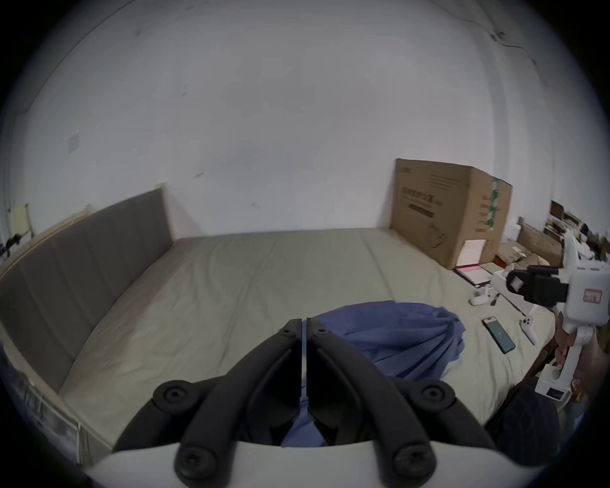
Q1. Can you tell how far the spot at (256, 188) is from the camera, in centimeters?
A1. 101.8 cm

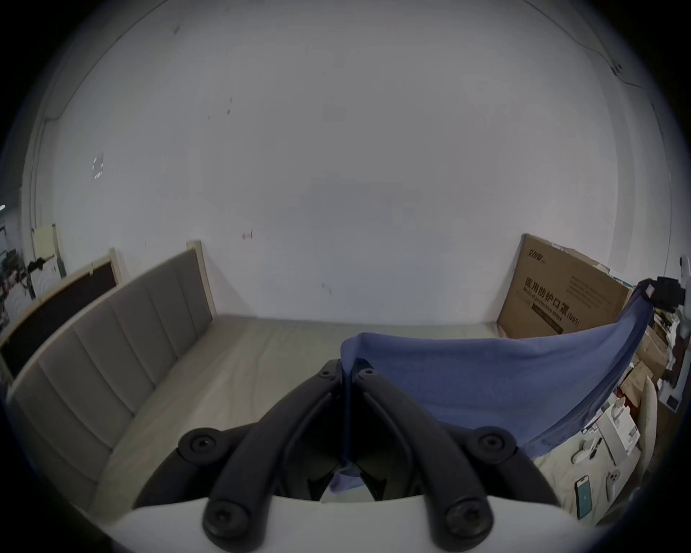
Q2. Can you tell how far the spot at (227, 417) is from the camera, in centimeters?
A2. 42.5 cm

